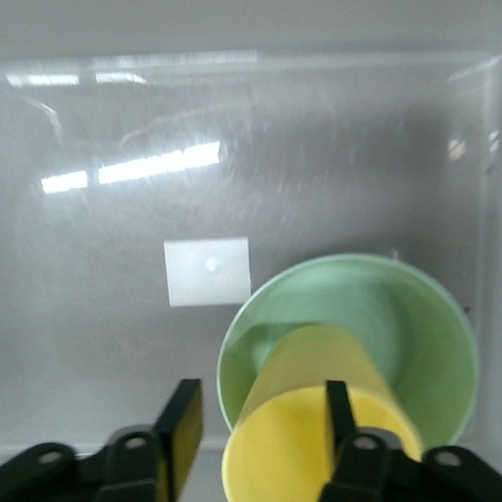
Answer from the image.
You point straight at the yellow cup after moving 1 centimetre right and 2 centimetres down.
